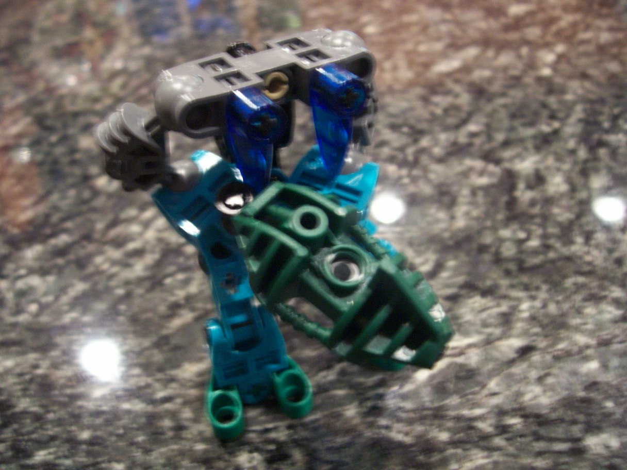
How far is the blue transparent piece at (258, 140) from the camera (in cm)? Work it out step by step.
Endpoints: (267, 97), (244, 182)
Physical size ~ 1.7 cm
Size in pixels = sqrt((267 - 244)**2 + (182 - 97)**2) = 88 px
Focal length ~ 620 px
Distance from the camera = focal length * physical size / size in pixels = 620 * 1.7 / 88 = 12.0 cm
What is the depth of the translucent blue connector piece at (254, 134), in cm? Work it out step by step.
Endpoints: (267, 97), (243, 181)
Physical size ~ 1.7 cm
Size in pixels = sqrt((267 - 243)**2 + (181 - 97)**2) = 87 px
Distance from the camera = focal length * physical size / size in pixels = 620 * 1.7 / 87 = 12.1 cm
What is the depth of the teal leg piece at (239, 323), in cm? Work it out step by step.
Endpoints: (191, 157), (269, 393)
Physical size ~ 5.2 cm
Size in pixels = sqrt((269 - 191)**2 + (393 - 157)**2) = 249 px
Distance from the camera = focal length * physical size / size in pixels = 620 * 5.2 / 249 = 12.9 cm
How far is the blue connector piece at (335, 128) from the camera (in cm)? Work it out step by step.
Endpoints: (361, 79), (330, 177)
Physical size ~ 2.0 cm
Size in pixels = sqrt((361 - 330)**2 + (177 - 79)**2) = 103 px
Distance from the camera = focal length * physical size / size in pixels = 620 * 2.0 / 103 = 12.0 cm
